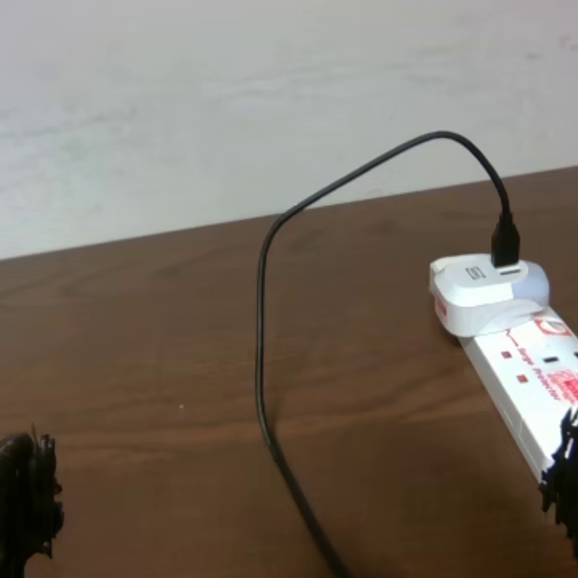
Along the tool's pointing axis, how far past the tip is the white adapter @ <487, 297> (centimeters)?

roughly 23.6 centimetres

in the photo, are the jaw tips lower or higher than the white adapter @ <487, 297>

lower

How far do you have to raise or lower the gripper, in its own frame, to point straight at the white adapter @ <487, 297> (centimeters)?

7.7 centimetres down

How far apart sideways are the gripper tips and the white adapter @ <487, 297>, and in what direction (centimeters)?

12.6 centimetres right

